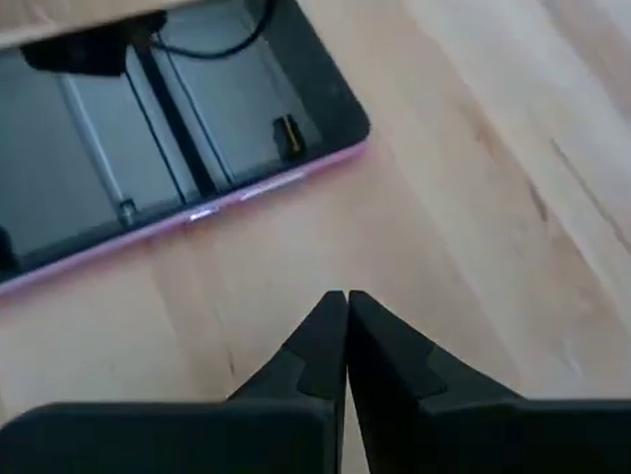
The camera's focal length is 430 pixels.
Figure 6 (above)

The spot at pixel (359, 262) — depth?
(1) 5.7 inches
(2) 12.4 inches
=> 1
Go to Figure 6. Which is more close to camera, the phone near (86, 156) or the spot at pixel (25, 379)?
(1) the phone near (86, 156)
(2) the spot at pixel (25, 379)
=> 2
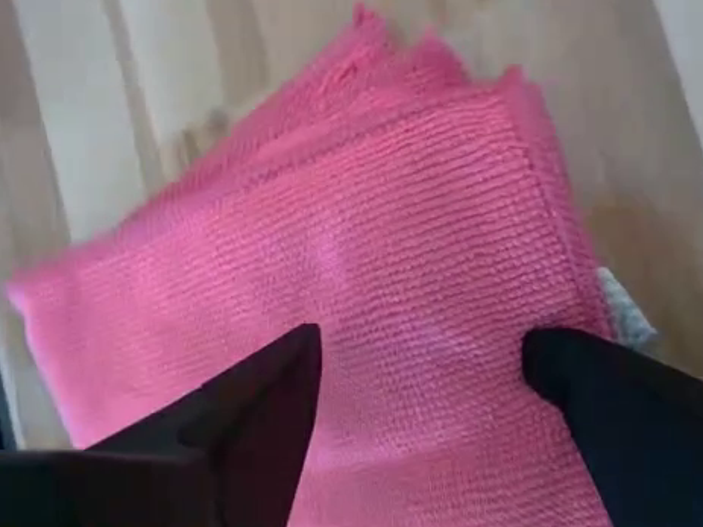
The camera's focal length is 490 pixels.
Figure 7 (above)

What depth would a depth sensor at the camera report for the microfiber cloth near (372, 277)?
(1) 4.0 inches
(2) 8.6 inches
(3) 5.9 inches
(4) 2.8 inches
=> 1
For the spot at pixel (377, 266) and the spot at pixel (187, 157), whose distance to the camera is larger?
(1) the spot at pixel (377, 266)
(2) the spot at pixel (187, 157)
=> 2
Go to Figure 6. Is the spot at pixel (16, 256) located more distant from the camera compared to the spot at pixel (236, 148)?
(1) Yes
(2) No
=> 2
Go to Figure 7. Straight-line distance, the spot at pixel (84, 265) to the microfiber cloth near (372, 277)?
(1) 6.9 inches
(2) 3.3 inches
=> 2
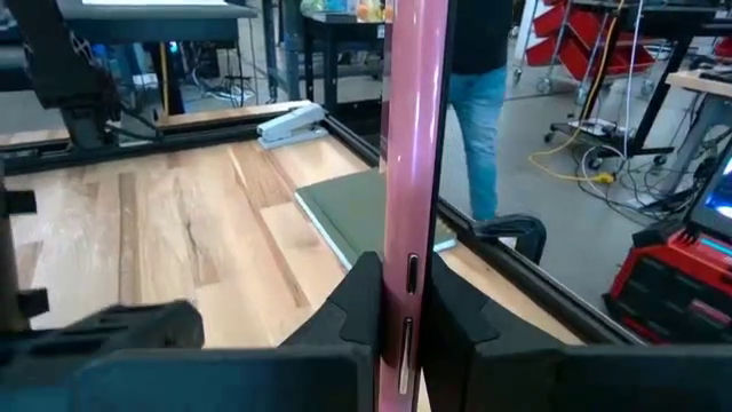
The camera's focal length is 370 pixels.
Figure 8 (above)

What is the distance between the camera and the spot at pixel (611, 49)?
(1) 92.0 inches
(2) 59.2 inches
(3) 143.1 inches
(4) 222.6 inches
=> 1
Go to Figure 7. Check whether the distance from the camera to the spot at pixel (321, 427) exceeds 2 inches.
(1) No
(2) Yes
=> 2
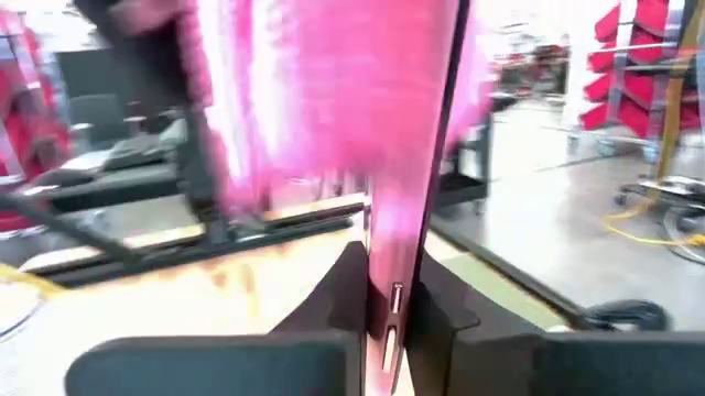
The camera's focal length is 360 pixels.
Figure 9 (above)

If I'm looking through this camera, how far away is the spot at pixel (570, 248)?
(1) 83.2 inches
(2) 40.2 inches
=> 1
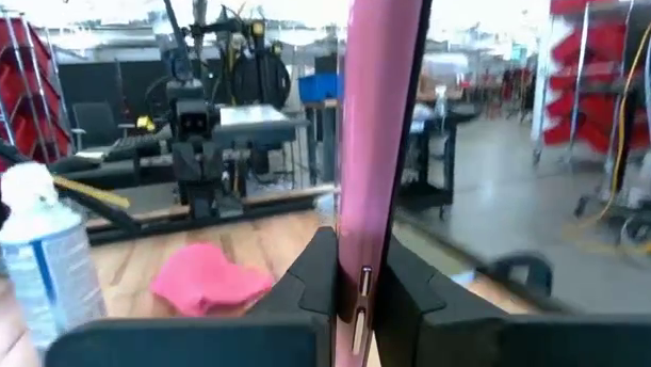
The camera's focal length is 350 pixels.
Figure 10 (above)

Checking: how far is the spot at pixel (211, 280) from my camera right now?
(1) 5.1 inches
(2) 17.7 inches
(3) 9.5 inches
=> 2
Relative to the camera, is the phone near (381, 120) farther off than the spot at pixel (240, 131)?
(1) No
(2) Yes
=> 1
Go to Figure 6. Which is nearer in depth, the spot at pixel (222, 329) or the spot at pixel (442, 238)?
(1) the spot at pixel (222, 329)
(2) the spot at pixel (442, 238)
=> 1
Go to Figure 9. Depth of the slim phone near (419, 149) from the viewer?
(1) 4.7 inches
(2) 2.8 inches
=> 2
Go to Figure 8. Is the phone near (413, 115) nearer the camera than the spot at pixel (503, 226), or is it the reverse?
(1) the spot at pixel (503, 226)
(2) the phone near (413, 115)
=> 2
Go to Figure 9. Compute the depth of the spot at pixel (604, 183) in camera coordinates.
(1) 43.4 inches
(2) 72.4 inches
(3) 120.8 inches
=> 3
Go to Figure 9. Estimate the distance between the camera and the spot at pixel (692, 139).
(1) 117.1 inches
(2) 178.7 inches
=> 1
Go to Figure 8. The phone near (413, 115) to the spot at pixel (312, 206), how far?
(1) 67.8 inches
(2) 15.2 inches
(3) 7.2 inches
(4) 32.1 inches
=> 2
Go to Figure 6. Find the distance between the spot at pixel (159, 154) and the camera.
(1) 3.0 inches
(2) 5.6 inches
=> 2
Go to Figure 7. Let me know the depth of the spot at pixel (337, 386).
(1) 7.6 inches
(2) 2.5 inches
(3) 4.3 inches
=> 3
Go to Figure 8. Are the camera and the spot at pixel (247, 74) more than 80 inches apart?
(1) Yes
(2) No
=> 1
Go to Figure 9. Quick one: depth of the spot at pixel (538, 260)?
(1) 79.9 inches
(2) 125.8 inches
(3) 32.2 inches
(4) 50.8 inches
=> 1
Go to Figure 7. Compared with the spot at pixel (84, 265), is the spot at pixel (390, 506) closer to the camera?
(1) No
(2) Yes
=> 2
